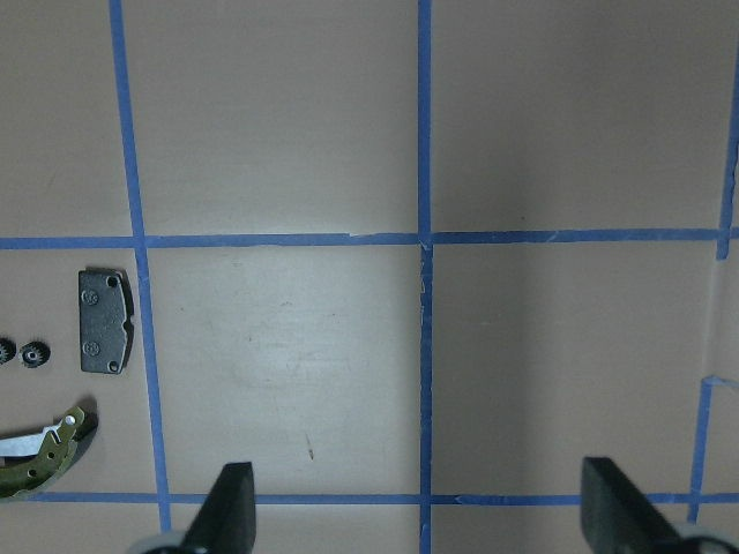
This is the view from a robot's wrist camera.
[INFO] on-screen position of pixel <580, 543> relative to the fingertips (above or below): below
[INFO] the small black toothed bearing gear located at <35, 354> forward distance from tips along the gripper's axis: 30.1 cm
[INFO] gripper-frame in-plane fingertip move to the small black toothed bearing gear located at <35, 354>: left: 31.0 cm / down: 4.3 cm
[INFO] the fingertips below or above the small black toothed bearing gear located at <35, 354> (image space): below
